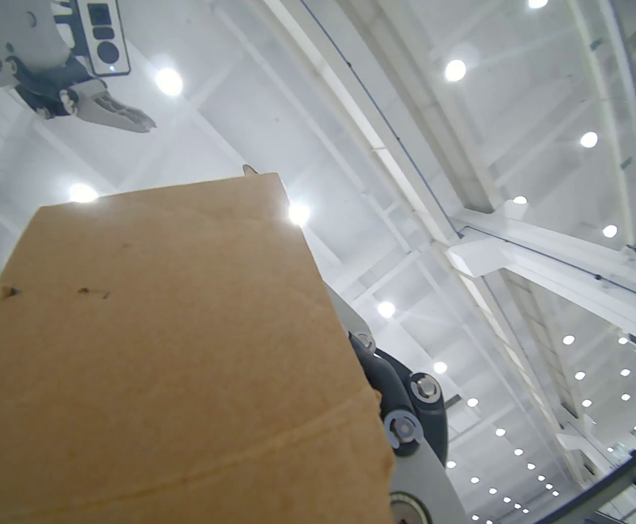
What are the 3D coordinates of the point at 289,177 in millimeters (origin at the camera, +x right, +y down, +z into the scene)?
(-581, -1708, 4906)

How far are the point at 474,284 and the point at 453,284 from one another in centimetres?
71.1

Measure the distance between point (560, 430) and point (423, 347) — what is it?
12.892 ft

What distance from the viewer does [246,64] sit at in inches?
165.31

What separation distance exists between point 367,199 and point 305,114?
1993mm

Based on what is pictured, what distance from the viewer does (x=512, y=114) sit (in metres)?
4.19

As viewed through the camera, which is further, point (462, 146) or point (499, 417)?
point (499, 417)

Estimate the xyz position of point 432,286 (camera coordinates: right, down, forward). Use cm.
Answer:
(255.2, 55.7, 540.6)

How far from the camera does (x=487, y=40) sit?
12.242 ft

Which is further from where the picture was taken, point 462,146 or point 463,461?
point 463,461

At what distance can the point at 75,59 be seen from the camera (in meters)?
0.14

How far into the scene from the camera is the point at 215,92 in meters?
4.24

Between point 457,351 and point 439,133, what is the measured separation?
4.72 meters

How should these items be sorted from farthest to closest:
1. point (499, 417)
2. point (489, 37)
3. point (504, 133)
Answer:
point (499, 417)
point (504, 133)
point (489, 37)

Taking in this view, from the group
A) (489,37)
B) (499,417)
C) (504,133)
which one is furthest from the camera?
(499,417)

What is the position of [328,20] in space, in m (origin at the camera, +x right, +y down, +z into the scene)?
(0.165, -3.859, 3.736)

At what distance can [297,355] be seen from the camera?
0.163ft

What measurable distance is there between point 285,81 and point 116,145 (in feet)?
10.70

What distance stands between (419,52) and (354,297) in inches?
177.75

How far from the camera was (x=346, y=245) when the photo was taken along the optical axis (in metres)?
5.33

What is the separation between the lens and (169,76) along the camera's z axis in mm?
3911

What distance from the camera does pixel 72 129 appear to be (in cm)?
380.1

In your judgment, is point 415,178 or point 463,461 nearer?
point 415,178
